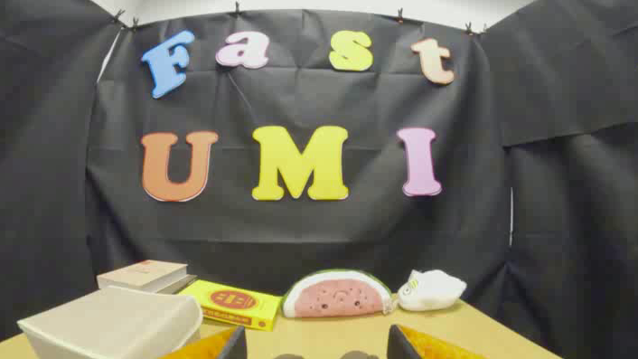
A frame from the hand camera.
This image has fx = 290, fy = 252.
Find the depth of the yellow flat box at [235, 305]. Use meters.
About 0.639 m.
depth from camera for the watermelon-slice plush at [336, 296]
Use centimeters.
About 69.1 cm.
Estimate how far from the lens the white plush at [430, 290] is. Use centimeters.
About 68.9 cm.
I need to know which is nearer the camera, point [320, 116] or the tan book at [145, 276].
The tan book at [145, 276].
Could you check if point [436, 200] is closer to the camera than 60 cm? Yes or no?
No.
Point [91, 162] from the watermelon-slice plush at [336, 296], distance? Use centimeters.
About 112.6 cm.
